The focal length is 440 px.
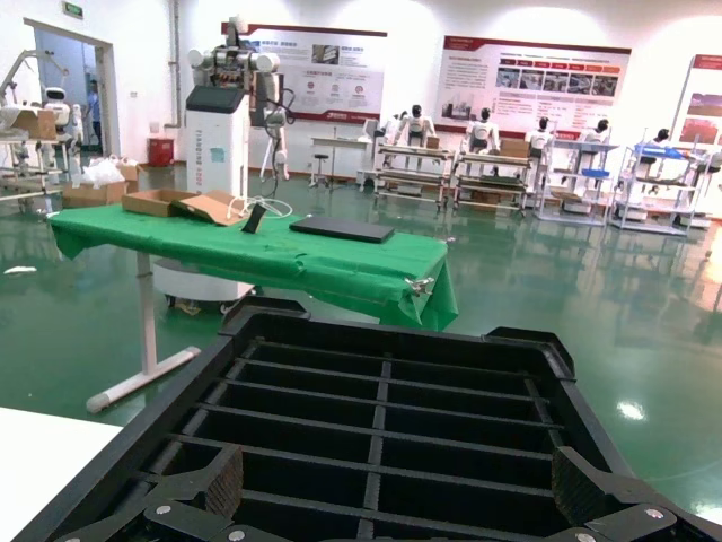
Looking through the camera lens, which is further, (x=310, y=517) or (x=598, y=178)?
(x=598, y=178)

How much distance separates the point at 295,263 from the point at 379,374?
73.1 cm

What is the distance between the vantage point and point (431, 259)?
1332 mm

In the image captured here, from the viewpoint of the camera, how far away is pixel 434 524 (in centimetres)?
25.7

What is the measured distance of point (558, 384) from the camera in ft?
1.309

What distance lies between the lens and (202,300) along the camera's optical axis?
2451 millimetres

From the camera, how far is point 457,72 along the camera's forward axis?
8321 millimetres

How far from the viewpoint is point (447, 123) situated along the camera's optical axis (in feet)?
28.209

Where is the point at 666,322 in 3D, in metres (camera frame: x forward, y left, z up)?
(3.241, -2.242, -0.360)

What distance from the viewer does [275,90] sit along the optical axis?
259.7cm

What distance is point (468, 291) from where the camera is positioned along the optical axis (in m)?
3.522

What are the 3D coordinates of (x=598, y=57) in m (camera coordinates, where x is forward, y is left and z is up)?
(7.827, -4.206, 3.878)

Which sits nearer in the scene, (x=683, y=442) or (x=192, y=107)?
(x=683, y=442)

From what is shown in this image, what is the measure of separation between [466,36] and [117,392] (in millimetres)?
8555

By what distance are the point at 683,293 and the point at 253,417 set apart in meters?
4.772

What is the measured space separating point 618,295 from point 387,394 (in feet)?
13.192

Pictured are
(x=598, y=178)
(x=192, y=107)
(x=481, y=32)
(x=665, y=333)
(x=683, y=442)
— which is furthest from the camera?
(x=481, y=32)

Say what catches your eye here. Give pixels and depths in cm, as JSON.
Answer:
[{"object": "container", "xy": [384, 407], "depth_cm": 37.0}]
